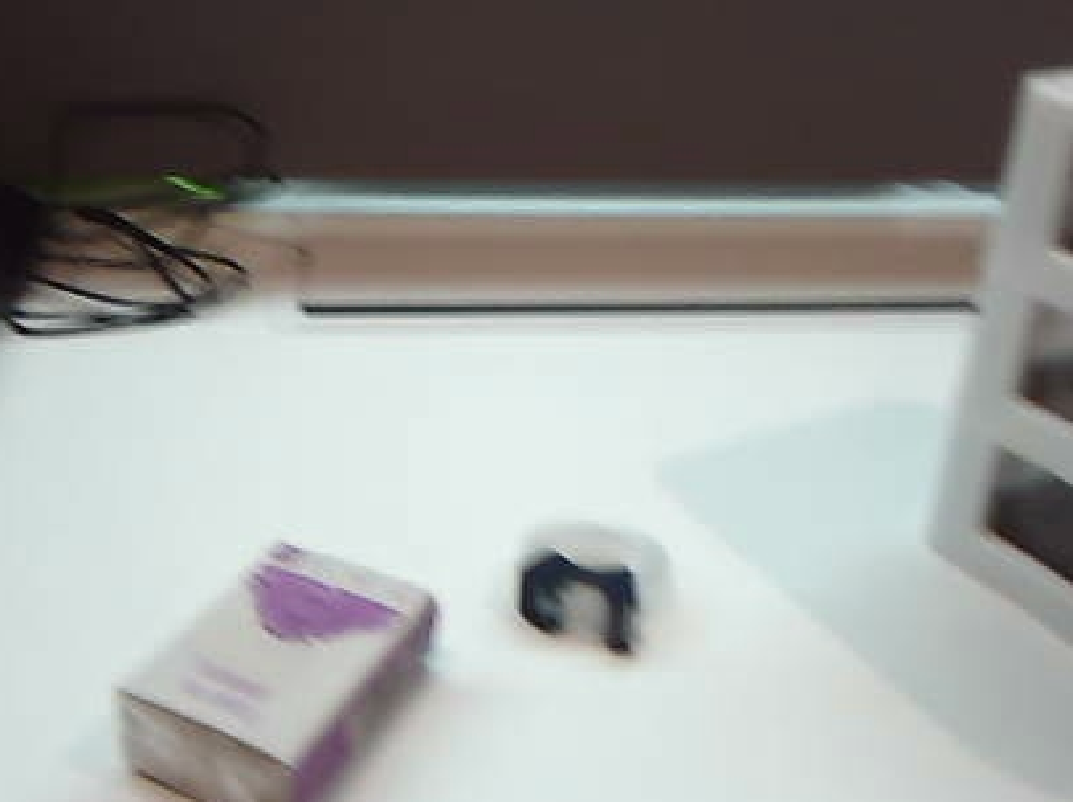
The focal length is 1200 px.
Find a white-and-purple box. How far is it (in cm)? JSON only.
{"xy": [247, 715], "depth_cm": 29.2}
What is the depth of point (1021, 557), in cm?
38.9
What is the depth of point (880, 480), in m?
0.455
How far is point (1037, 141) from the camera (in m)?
0.346
